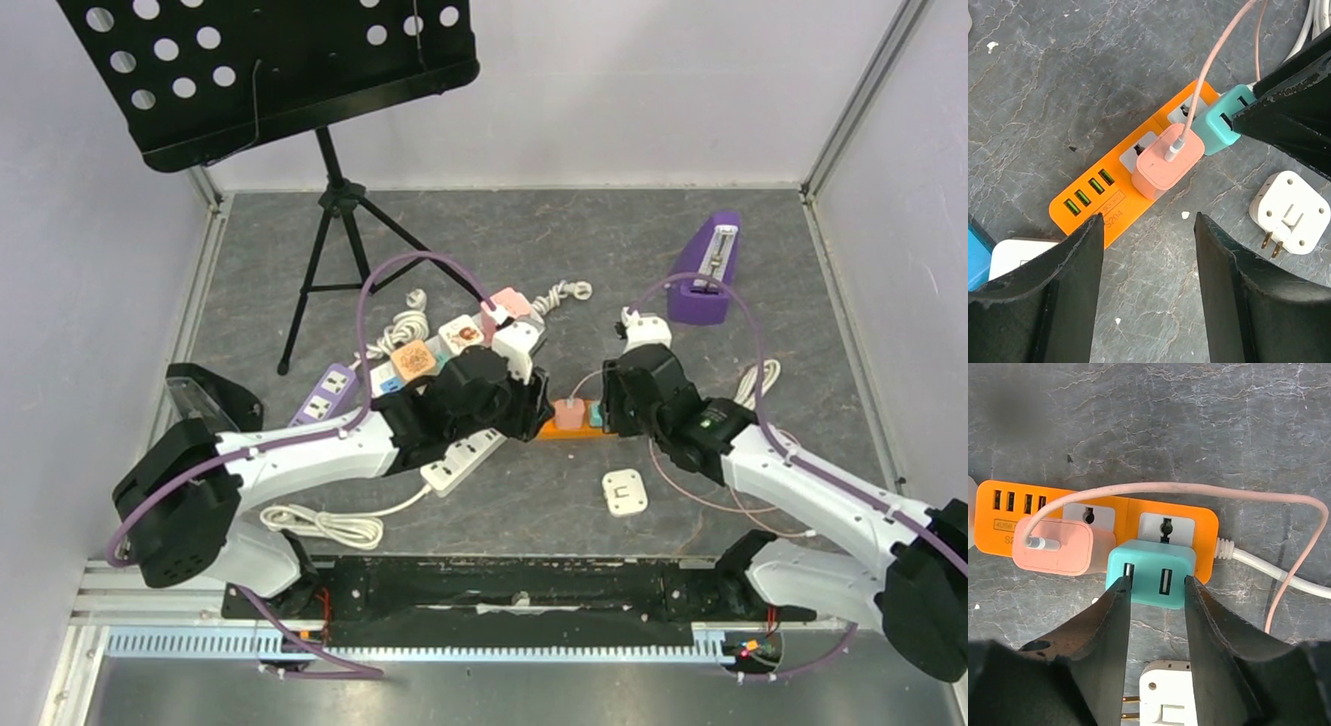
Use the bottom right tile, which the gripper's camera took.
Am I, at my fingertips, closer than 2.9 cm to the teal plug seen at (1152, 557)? Yes
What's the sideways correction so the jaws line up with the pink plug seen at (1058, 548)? Left: 4.9 cm
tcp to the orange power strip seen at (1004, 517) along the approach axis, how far 6.7 cm
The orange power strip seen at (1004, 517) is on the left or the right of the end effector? Left
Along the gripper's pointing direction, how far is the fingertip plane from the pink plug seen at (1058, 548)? 1.9 cm
